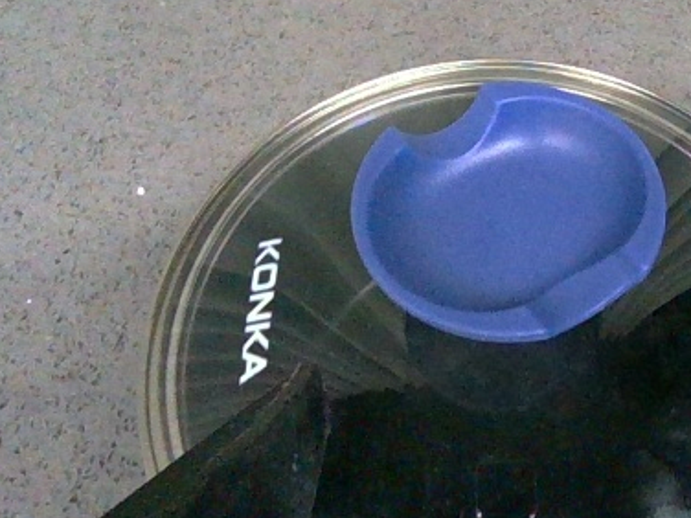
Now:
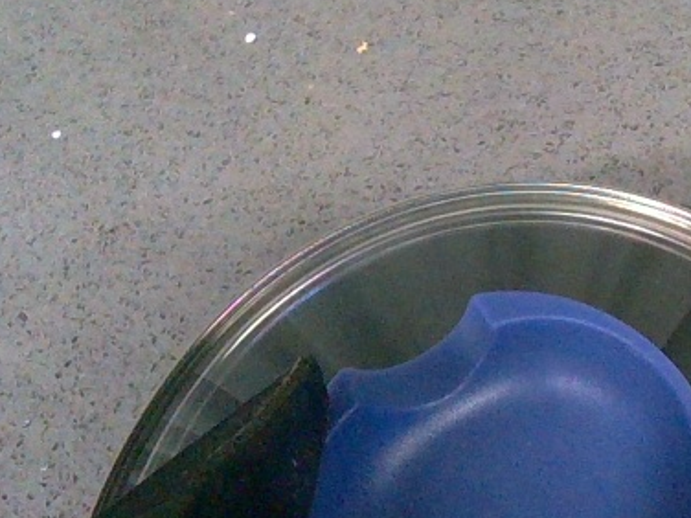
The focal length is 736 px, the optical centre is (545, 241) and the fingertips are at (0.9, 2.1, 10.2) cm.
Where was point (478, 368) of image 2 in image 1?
[487, 131]
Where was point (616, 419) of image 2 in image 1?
[588, 159]
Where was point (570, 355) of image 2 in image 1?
[554, 122]
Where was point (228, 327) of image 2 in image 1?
[262, 158]
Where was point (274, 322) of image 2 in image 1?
[303, 155]
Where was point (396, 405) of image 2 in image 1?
[429, 155]
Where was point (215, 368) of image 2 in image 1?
[255, 185]
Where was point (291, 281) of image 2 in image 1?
[313, 126]
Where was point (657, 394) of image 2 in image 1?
[616, 144]
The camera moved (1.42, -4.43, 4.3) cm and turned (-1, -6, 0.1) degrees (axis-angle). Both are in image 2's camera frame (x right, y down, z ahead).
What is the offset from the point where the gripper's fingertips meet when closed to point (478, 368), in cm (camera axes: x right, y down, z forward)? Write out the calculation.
Same point in image 1: (487, 131)
Lens distortion: small
Corrected for the turn = (487, 131) rotated by (1, 6, -0.1) degrees = (564, 118)
Parallax in y = 118 − 368 = -250 px
Pixels from centre = 118 − 241 = -123 px
Depth = (focal length × move down − pixels from centre × move ahead) / parallax = (736 × (-4.43) − (-123) × 4.3) / (-250) = (-3260.48 − (-528.9)) / (-250) = -2731.58 / (-250) = 10.9 cm
Right of the camera = (x − centre x) × depth / focal length = (478 − 545) × 10.9 / 736 = -1.0 cm
Down from the camera = (y − centre y) × depth / focal length = (368 − 241) × 10.9 / 736 = 1.9 cm
From the fingertips = (right, down, depth) − fingertips = (-1.0, 1.9, 10.9) − (0.9, 2.1, 10.2) = (-1.9, -0.2, 0.7) cm
Between the fingers? maybe
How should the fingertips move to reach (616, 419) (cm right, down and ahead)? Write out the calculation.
Same point in image 1: (588, 159)
Lens distortion: small
Corrected for the turn = (588, 159) rotated by (1, 6, -0.1) degrees = (666, 145)
Parallax in y = 145 − 419 = -274 px
Pixels from centre = 145 − 241 = -96 px
Depth = (focal length × move down − pixels from centre × move ahead) / parallax = (736 × (-4.43) − (-96) × 4.3) / (-274) = (-3260.48 − (-412.8)) / (-274) = -2847.68 / (-274) = 10.4 cm
Right of the camera = (x − centre x) × depth / focal length = (616 − 545) × 10.4 / 736 = 1.0 cm
Down from the camera = (y − centre y) × depth / focal length = (419 − 241) × 10.4 / 736 = 2.5 cm
From the fingertips = (right, down, depth) − fingertips = (1.0, 2.5, 10.4) − (0.9, 2.1, 10.2) = (0.1, 0.4, 0.2) cm
Between the fingers? yes
